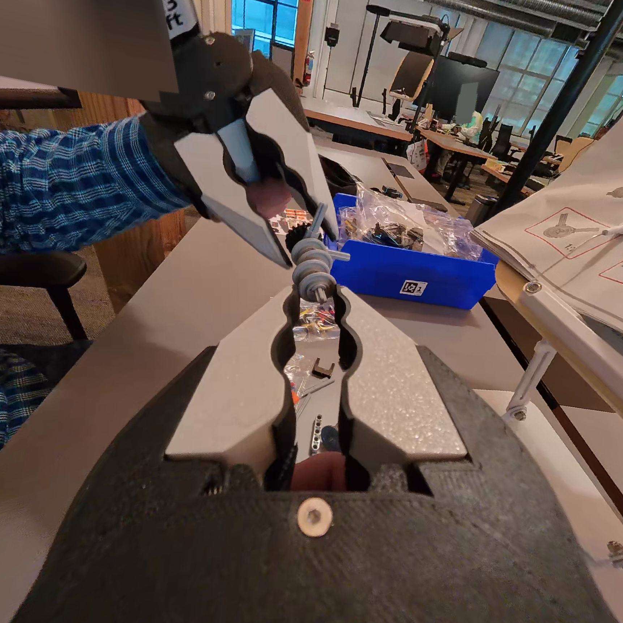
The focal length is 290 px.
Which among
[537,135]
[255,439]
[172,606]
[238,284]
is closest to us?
[172,606]

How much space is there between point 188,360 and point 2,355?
0.752 feet

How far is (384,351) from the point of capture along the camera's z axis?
0.091 metres

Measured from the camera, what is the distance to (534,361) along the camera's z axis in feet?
0.901

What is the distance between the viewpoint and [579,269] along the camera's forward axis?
243 mm

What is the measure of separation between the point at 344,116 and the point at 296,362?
75.05 inches

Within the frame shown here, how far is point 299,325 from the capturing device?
41.0cm

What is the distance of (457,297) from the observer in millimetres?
516

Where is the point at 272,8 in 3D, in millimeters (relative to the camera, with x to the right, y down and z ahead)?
(-638, -5116, 5021)

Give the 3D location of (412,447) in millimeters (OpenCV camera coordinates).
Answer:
(23, 30, 64)

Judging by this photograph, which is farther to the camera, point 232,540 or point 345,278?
point 345,278

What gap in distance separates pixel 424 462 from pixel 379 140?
6.910ft

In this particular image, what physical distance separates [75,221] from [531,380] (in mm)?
512

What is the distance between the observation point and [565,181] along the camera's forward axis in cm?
30.7

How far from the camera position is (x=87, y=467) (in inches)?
9.55

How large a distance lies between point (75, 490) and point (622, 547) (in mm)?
450

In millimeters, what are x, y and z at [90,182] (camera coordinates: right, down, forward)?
(-211, -124, 287)

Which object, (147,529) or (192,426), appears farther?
(192,426)

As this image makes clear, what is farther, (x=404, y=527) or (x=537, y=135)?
(x=537, y=135)

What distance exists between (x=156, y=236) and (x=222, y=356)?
0.761m

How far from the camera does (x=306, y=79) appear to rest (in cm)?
435.1

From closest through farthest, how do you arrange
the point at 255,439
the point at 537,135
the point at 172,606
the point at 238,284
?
the point at 172,606 < the point at 255,439 < the point at 238,284 < the point at 537,135

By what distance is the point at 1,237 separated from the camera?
32.9cm
